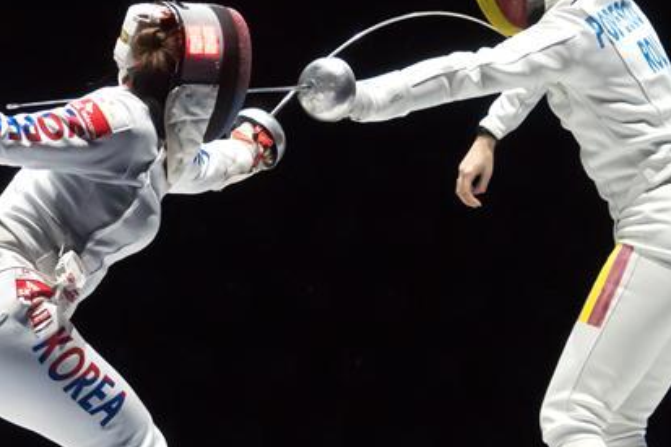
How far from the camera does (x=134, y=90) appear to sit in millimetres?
5192

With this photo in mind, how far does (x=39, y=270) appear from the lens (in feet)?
16.6

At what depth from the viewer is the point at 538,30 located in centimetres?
583

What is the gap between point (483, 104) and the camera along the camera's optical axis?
11.5 meters

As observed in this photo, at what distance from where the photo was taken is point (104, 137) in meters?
4.86

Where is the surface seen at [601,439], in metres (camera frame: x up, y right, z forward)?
(-0.35, 0.43, 5.57)

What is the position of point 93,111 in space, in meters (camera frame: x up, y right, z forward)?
(0.16, -0.34, 4.86)

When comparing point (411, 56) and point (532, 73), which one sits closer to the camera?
point (532, 73)

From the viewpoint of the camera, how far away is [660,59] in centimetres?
597

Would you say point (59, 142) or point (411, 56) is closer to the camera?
point (59, 142)

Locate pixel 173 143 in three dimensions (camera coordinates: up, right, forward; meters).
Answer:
(0.12, -0.25, 5.26)

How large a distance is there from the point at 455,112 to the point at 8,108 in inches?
235

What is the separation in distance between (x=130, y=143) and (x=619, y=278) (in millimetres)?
1060

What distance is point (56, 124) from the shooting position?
4761 mm

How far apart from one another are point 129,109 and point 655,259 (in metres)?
1.11

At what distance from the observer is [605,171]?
5945mm

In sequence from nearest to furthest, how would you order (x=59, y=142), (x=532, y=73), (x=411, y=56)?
1. (x=59, y=142)
2. (x=532, y=73)
3. (x=411, y=56)

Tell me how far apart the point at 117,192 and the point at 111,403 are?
372mm

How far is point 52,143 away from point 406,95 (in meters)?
1.02

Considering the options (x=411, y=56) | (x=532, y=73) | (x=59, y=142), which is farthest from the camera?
(x=411, y=56)

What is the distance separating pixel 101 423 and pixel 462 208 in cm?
618

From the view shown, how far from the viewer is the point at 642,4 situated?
435 inches

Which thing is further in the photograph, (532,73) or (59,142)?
(532,73)
